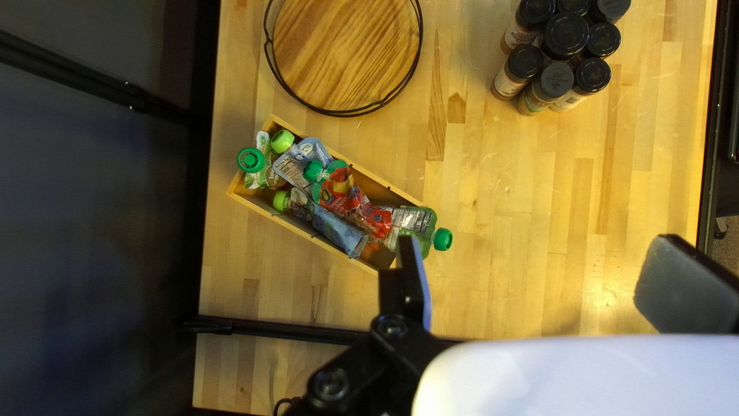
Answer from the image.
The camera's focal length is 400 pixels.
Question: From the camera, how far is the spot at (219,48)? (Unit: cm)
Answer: It's 67.2 cm away.

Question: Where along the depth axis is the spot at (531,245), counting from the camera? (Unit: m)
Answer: Somewhere near 0.630 m.

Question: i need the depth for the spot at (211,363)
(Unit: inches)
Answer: Estimated at 26.9 in.

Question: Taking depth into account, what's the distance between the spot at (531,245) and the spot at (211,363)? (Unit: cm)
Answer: Around 56.0 cm.

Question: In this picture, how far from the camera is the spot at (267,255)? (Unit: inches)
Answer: Depth: 26.3 in.

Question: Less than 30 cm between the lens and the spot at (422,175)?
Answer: no

